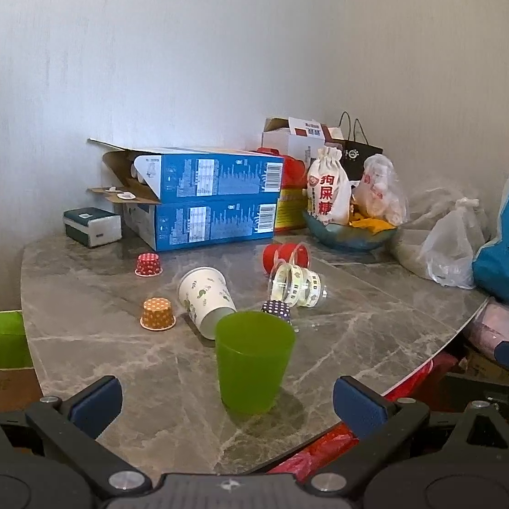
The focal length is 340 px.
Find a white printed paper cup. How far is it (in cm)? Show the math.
Pixel: (206, 299)
Edges: (188, 314), (227, 288)
Apparent size = sqrt((227 - 188)^2 + (314 - 288)^2) = 47 px
Physical size ≈ 6.2 cm
Distance from the camera = focal length * physical size / apparent size = 340 * 6.2 / 47 = 44.9 cm
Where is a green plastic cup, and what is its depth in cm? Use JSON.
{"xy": [254, 361], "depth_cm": 28.8}
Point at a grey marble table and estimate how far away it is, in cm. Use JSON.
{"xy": [135, 357], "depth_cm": 40.0}
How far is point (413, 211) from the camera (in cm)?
76.5
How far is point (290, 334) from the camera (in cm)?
31.2
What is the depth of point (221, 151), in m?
0.75
